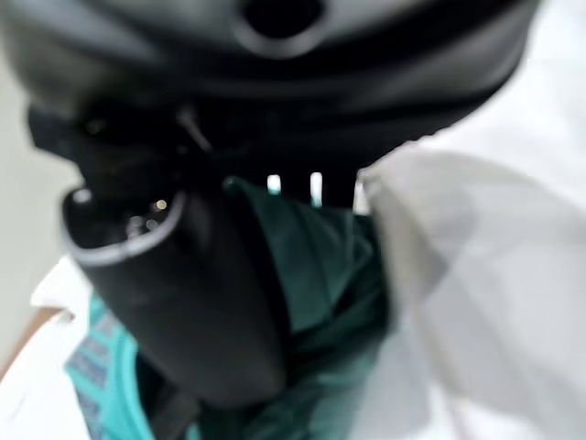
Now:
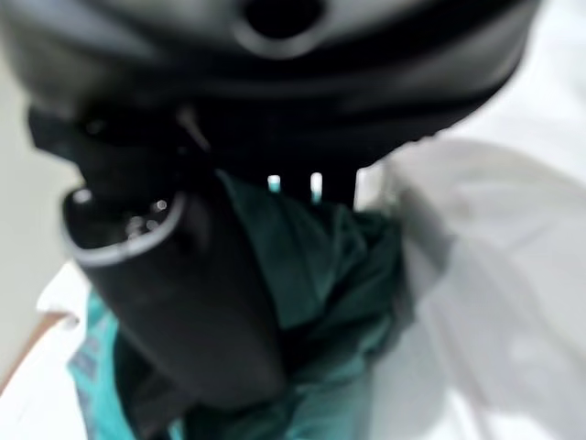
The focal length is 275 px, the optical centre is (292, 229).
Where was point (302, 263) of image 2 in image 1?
moved
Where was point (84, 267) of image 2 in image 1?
on the gripper
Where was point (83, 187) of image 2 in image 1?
on the gripper
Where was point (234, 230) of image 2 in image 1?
on the gripper
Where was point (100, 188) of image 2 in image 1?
on the gripper
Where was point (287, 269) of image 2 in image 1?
moved
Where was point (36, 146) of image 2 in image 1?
on the gripper
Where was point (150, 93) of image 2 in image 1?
on the gripper
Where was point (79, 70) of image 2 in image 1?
on the gripper
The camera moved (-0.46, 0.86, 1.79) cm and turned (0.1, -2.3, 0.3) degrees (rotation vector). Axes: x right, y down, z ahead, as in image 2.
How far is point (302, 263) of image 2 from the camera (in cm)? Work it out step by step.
In image 1: it moved, so can't triangulate
Depth ≈ 8.5 cm
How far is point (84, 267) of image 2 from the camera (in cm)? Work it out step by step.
In image 1: it moves with the camera, so can't triangulate
Depth ≈ 5.2 cm
